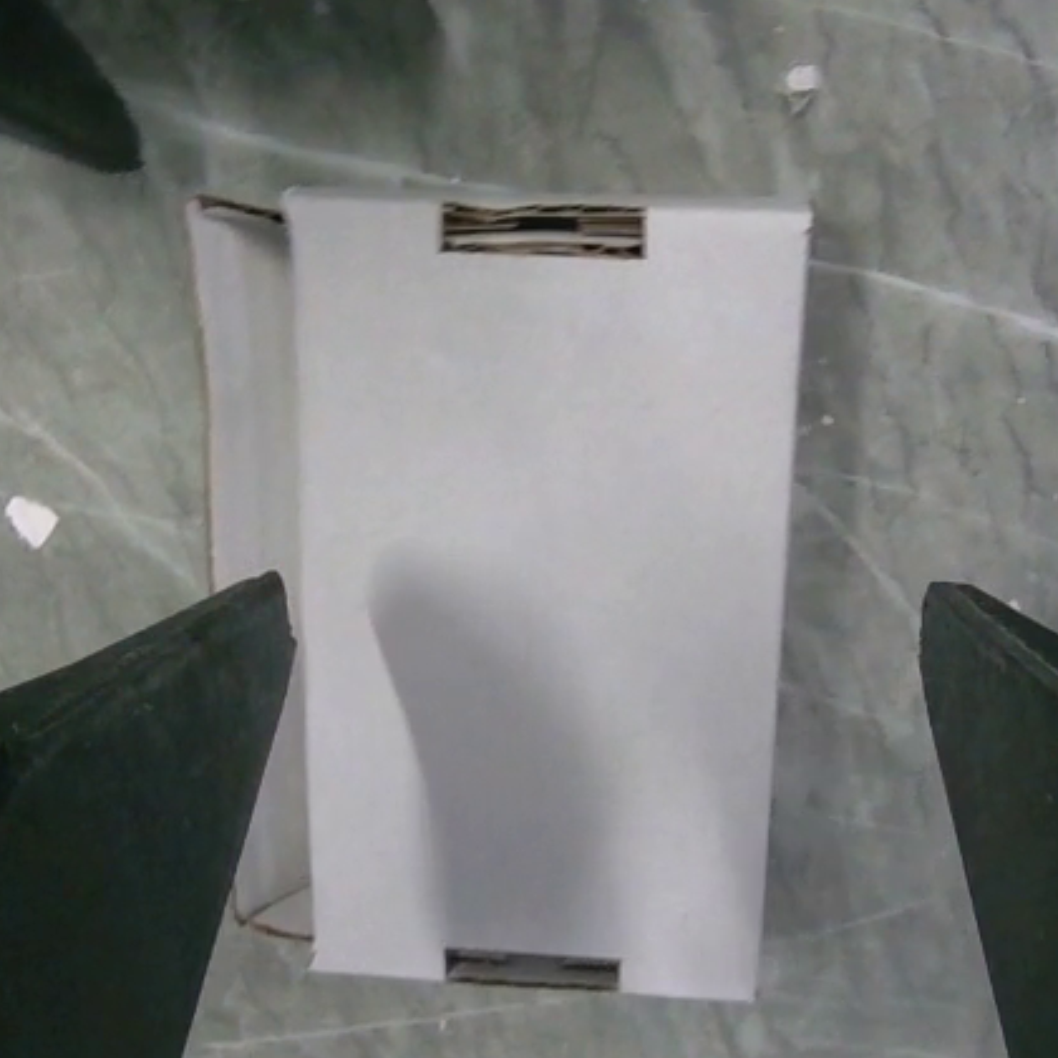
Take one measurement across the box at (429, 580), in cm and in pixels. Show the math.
Actual size: about 9.3 cm
Opposite edges: (215, 567), (783, 604)
Size in pixels = sqrt((783 - 215)^2 + (604 - 567)^2) = 569 px
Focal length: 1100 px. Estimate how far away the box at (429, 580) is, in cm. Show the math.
Distance from the camera = focal length * actual size / size in pixels = 1100 * 9.3 / 569 = 18.0 cm
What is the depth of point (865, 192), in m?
0.180
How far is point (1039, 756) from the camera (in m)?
0.105
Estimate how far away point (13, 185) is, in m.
0.191
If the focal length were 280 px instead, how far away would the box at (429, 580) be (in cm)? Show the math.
Distance from the camera = focal length * actual size / size in pixels = 280 * 9.3 / 569 = 4.6 cm
